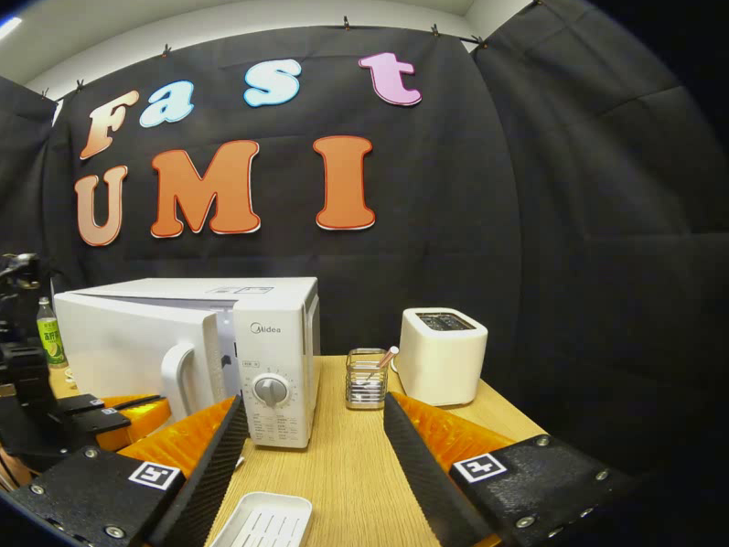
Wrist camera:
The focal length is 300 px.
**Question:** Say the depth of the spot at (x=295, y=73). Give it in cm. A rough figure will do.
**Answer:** 65 cm

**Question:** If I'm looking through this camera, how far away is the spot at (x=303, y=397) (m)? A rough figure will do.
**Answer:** 0.30 m

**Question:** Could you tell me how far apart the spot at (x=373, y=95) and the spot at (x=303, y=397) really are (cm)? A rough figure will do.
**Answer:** 84 cm

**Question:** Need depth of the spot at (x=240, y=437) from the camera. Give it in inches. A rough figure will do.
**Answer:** 4 in

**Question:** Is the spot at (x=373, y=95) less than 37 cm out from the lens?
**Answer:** Nope

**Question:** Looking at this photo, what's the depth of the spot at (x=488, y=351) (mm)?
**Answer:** 766 mm

